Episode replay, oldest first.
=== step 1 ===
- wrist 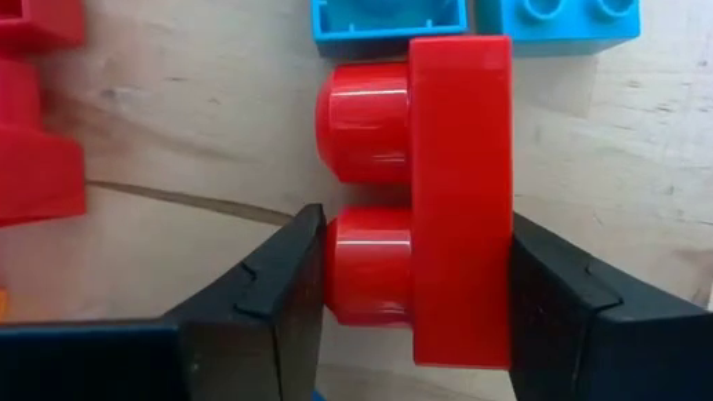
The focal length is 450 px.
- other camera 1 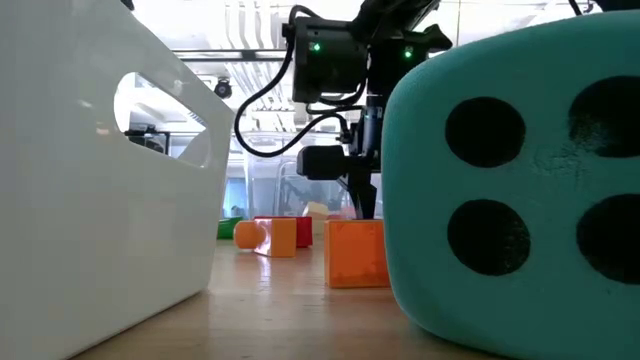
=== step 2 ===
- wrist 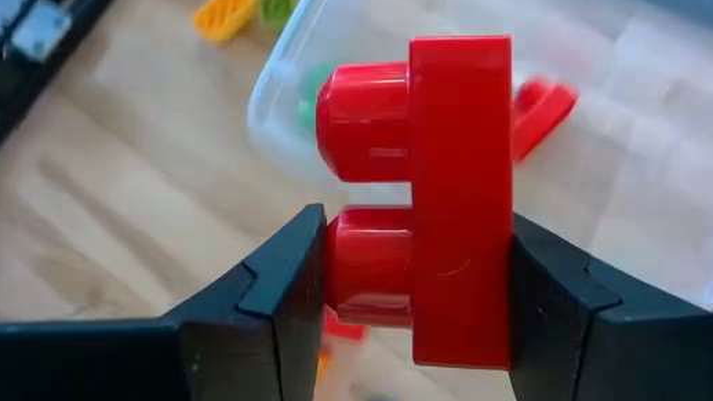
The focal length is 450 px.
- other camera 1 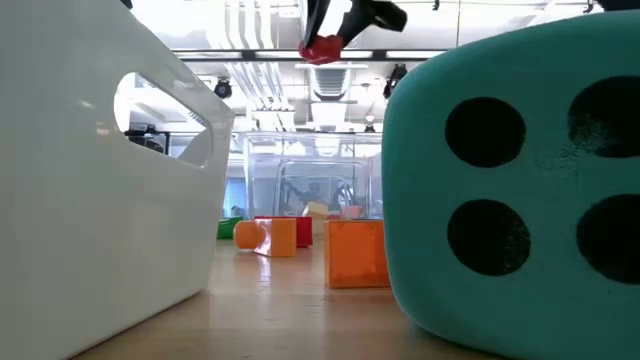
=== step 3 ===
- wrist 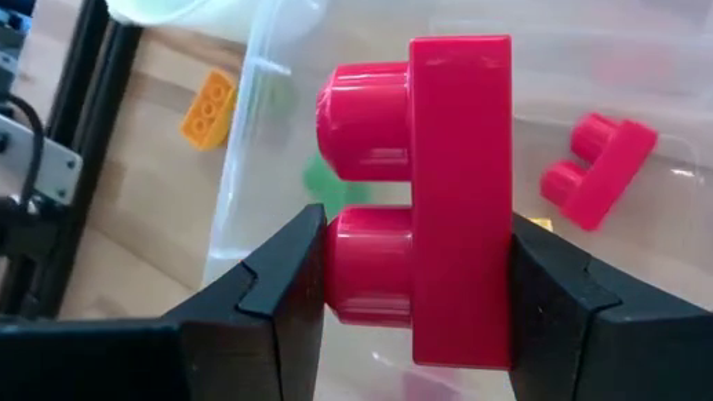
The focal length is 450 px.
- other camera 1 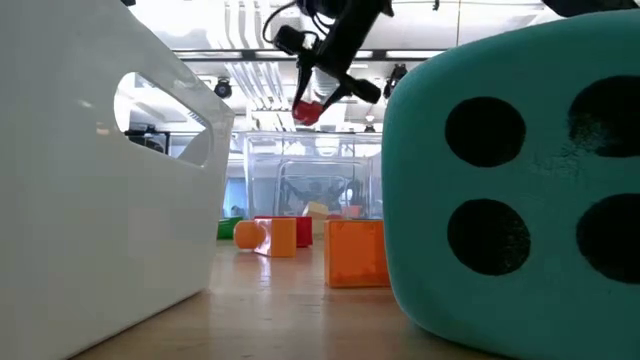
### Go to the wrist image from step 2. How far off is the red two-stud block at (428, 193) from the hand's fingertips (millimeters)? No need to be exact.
26 mm.

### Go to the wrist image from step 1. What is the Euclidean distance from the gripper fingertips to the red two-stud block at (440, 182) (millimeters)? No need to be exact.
28 mm.

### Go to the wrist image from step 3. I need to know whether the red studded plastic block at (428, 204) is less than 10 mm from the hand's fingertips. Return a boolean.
False

